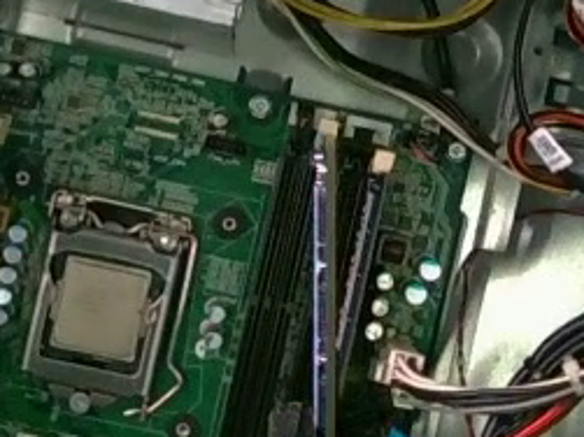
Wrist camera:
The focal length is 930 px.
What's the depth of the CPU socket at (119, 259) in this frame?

32.2 cm

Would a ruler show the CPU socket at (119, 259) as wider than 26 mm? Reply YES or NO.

YES

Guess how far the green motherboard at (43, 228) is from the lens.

32.4 cm

